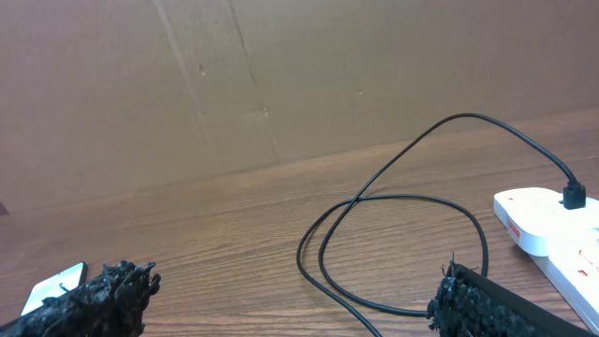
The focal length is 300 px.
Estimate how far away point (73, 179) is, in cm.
77.1
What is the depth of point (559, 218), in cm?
26.0
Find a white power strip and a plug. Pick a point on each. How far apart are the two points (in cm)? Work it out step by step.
White power strip: pixel (554, 230), depth ≈ 25.7 cm
Plug: pixel (575, 192), depth ≈ 25.5 cm
Difference across the image ≈ 3.7 cm
Depth difference = 25.7 − 25.5 = 0.2 cm
Distance = √(difference across the image² + depth difference²) = √(3.7² + 0.2²) = 3.7 cm
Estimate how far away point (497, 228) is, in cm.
34.0
